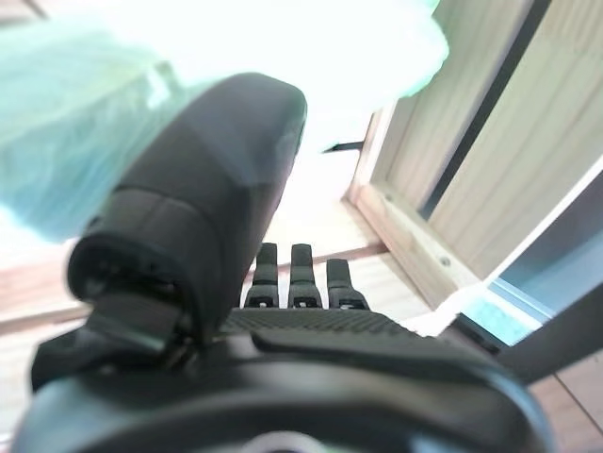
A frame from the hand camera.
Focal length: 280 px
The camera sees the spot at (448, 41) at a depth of 7.0 inches.
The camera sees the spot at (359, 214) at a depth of 10.7 inches.
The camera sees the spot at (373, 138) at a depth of 9.2 inches.
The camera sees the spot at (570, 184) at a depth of 5.6 inches.
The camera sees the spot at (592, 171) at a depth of 5.3 inches.
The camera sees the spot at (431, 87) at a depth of 7.7 inches.
